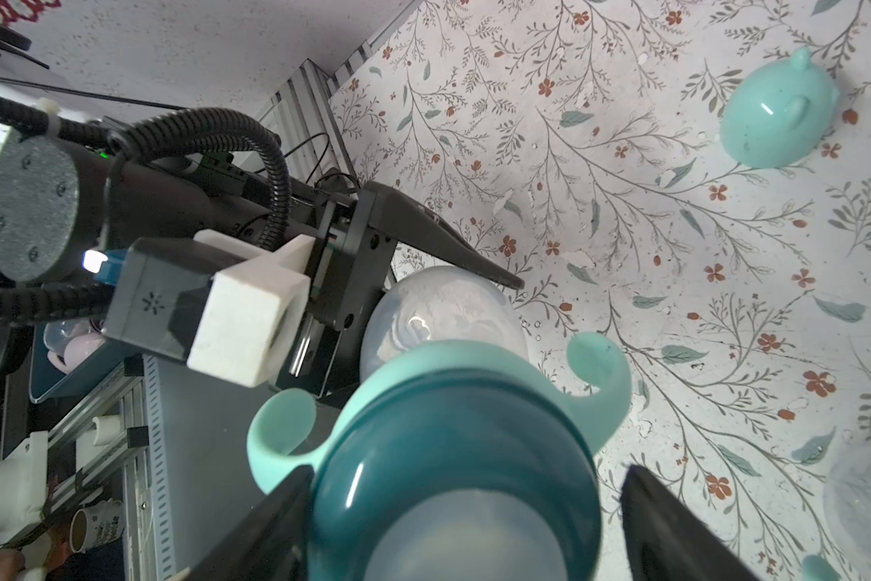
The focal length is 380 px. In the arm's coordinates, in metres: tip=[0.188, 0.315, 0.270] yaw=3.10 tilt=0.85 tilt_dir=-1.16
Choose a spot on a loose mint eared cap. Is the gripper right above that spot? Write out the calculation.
Loose mint eared cap: at (776, 115)
Spot straight below the gripper: (472, 490)
Gap right in the image: about 0.134 m
Gap up in the image: about 0.194 m
Image right, in the arm's axes = (cos(yaw), sin(yaw)) = (cos(3.10), sin(3.10)) = (-0.999, 0.042)
Image up, in the arm's axes = (-sin(yaw), cos(yaw)) = (-0.042, -0.999)
Move = gap right * image right + gap up * image up = 0.134 * (-0.999, 0.042) + 0.194 * (-0.042, -0.999) = (-0.142, -0.188) m
New position = tip + move = (0.188, 0.315) + (-0.142, -0.188) = (0.046, 0.127) m
Length of the move = sqrt((-0.142)^2 + (-0.188)^2) = 0.236 m
Lined up (within 0.02 m)? 0.236 >= 0.02, so no
